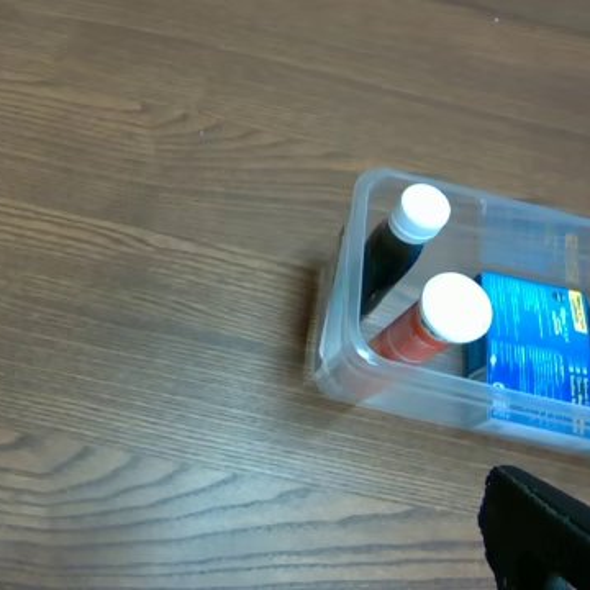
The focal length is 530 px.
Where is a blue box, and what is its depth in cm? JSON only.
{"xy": [531, 354], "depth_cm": 36.7}
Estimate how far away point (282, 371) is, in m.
0.369
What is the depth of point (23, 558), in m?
0.298
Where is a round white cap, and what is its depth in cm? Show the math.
Position in the image: (418, 215)
Edges: (405, 241), (435, 189)
Size in pixels = √((435 - 405)² + (241 - 189)²) = 60 px
Actual size ≈ 3.5 cm
Distance = focal length × actual size / size in pixels = 530 × 3.5 / 60 = 30.9 cm
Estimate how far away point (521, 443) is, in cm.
37.1
